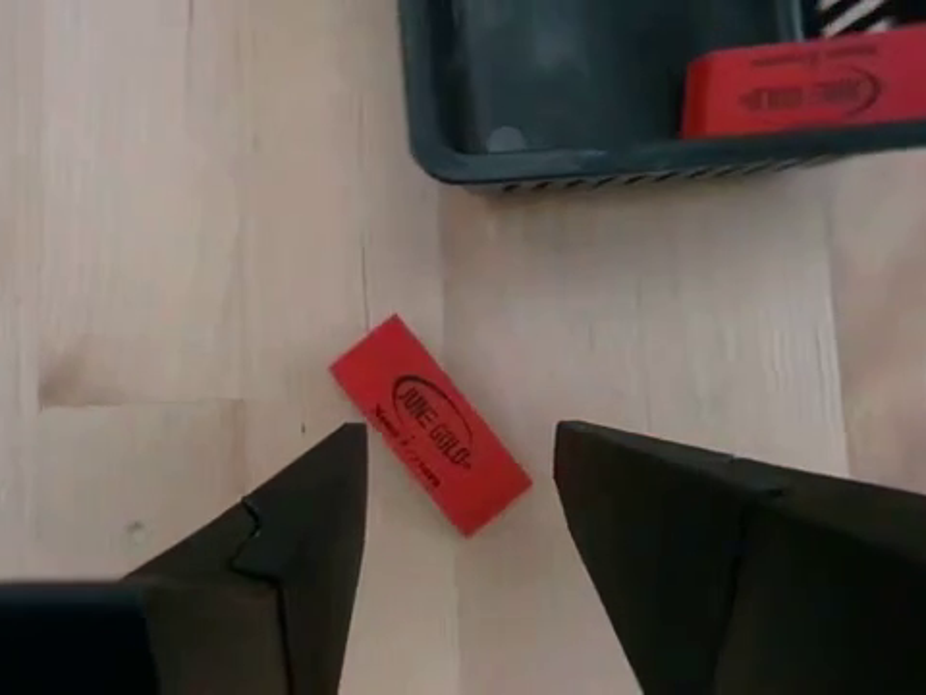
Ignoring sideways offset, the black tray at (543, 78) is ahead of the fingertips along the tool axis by 2.6in.
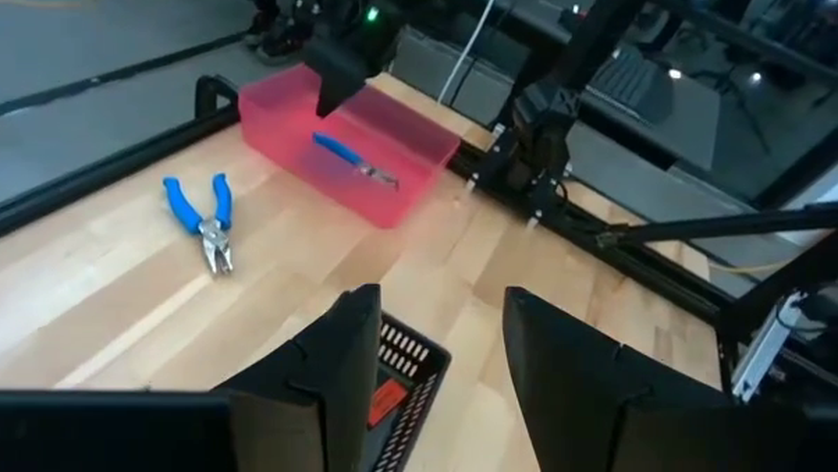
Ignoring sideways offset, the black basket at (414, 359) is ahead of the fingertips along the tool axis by 10.0in.
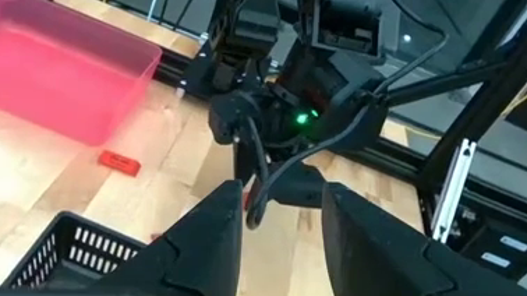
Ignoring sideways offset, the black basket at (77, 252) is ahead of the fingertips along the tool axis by 10.3in.
